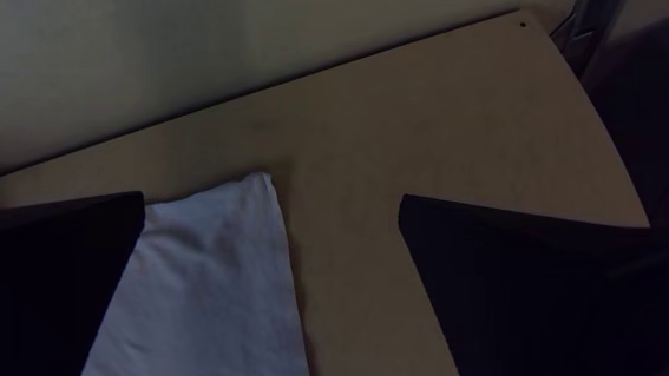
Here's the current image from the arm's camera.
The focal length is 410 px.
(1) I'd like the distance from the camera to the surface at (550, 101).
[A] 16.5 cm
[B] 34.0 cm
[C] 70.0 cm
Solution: B
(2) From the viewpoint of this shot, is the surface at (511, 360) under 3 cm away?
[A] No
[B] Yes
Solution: A
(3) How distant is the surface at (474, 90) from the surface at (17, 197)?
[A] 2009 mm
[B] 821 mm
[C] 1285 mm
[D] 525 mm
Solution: D
